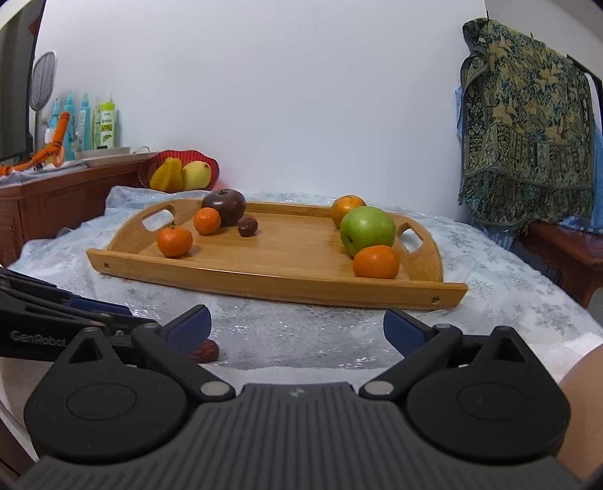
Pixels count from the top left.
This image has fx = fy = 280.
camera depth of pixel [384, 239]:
27 cm
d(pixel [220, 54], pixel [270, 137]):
32 cm
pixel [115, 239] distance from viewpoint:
26 cm
